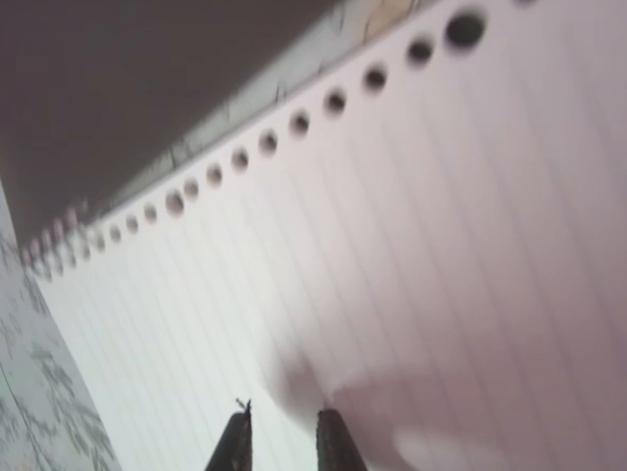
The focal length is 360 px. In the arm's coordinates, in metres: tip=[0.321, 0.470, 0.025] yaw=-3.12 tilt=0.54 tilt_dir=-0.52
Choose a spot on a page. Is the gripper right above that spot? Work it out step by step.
Page: pixel (440, 250)
Where the gripper would land: (301, 418)
Error right in the picture ≈ 0.033 m
Error up in the picture ≈ 0.050 m
Picture right, in the arm's axes = (cos(yaw), sin(yaw)) = (cos(-3.12), sin(-3.12)) = (-1.000, -0.022)
Picture up, in the arm's axes = (-sin(yaw), cos(yaw)) = (0.022, -1.000)
Move = error right × picture right + error up × picture up = 0.033 × (-1.000, -0.022) + 0.050 × (0.022, -1.000) = (-0.032, -0.051) m
Target = tip + move = (0.321, 0.470) + (-0.032, -0.051) = (0.289, 0.419) m
Distance to move = √((-0.032)² + (-0.051)²) = 0.060 m
Lined up (within 0.02 m)? 0.060 ≥ 0.02, so no
